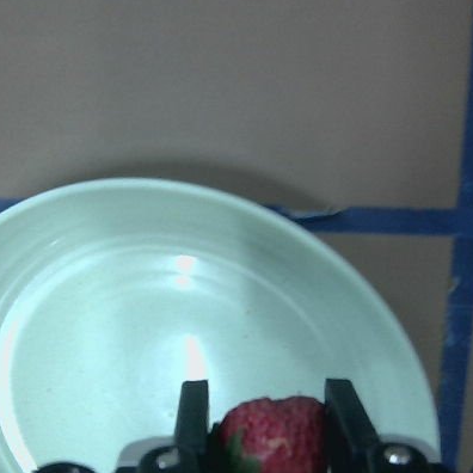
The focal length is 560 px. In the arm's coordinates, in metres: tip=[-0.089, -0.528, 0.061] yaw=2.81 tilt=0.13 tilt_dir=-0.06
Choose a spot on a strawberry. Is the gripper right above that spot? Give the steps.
Strawberry: pixel (268, 461)
Going straight down, the gripper lands at: (268, 416)
Error right in the picture ≈ 0.002 m
Error up in the picture ≈ 0.003 m
Picture right, in the arm's axes = (cos(yaw), sin(yaw)) = (cos(2.81), sin(2.81)) = (-0.946, 0.326)
Picture up, in the arm's axes = (-sin(yaw), cos(yaw)) = (-0.326, -0.946)
Move = error right × picture right + error up × picture up = 0.002 × (-0.946, 0.326) + 0.003 × (-0.326, -0.946) = (-0.003, -0.002) m
Goal = tip + move = (-0.089, -0.528) + (-0.003, -0.002) = (-0.092, -0.530) m
Length of the move = √((-0.003)² + (-0.002)²) = 0.004 m
Lined up (within 0.02 m)? 0.004 < 0.02, so yes
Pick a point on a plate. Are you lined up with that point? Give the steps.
Plate: pixel (108, 292)
Going straight down, the gripper lands at: (268, 416)
Error right in the picture ≈ -0.066 m
Error up in the picture ≈ 0.022 m
Picture right, in the arm's axes = (cos(yaw), sin(yaw)) = (cos(2.81), sin(2.81)) = (-0.946, 0.326)
Picture up, in the arm's axes = (-sin(yaw), cos(yaw)) = (-0.326, -0.946)
Move = error right × picture right + error up × picture up = -0.066 × (-0.946, 0.326) + 0.022 × (-0.326, -0.946) = (0.055, -0.042) m
Goal = tip + move = (-0.089, -0.528) + (0.055, -0.042) = (-0.034, -0.570) m
Length of the move = √(0.055² + (-0.042)²) = 0.069 m
Lined up (within 0.02 m)? 0.069 ≥ 0.02, so no
